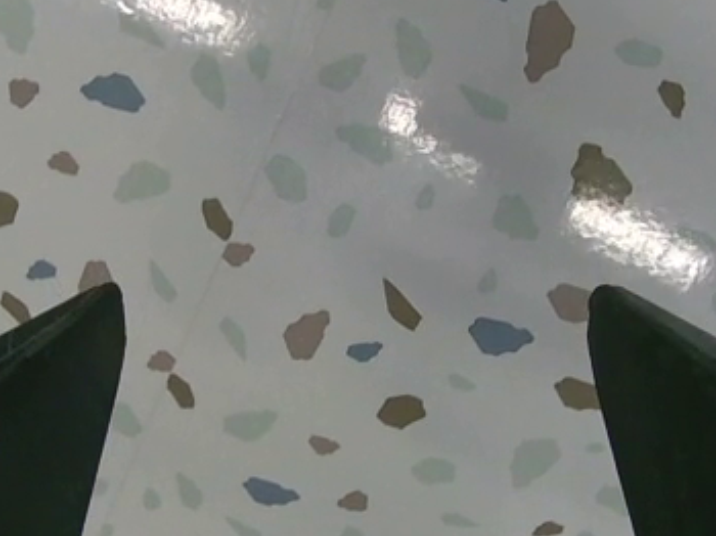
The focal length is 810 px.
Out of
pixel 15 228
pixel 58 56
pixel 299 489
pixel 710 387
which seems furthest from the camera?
pixel 299 489

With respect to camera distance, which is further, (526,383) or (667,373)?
(526,383)

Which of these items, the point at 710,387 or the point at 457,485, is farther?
the point at 457,485

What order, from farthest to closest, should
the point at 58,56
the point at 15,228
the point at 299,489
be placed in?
the point at 299,489
the point at 15,228
the point at 58,56

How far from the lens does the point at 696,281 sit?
0.225 m

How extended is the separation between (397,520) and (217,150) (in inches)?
5.53

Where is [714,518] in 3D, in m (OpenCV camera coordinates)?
(0.043, 0.030, 0.100)

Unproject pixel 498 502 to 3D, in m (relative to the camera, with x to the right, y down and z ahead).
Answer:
(0.046, 0.077, 0.270)

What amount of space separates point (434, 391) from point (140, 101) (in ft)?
0.415

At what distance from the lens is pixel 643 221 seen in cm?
22.0

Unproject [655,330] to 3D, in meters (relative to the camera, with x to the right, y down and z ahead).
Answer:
(0.043, 0.009, 0.118)

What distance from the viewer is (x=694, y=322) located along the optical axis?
0.754 ft

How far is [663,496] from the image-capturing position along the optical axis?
0.379 ft

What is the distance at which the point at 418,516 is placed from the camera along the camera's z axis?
280 mm

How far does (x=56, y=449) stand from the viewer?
0.119 meters

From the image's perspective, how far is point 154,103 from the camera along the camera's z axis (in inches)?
9.17

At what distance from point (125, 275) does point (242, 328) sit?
4.1cm

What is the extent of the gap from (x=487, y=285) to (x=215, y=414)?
0.105m

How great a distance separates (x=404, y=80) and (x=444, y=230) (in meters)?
0.045

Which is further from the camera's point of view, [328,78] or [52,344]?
[328,78]

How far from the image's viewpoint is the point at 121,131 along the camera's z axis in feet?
0.784

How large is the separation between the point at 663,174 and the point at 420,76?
2.77 inches

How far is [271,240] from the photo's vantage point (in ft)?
0.803
